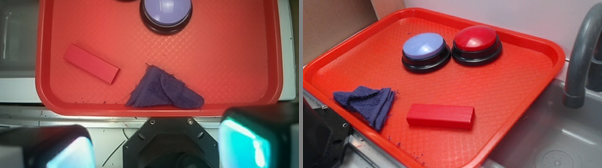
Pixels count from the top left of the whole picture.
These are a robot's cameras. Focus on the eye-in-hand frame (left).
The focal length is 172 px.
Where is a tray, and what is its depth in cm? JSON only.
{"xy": [233, 50], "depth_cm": 28.8}
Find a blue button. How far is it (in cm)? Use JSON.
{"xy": [167, 4], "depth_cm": 25.6}
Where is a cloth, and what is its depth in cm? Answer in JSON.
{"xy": [166, 91], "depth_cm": 26.4}
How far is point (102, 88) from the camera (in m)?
0.281
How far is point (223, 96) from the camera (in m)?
0.284
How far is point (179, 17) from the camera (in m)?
0.258
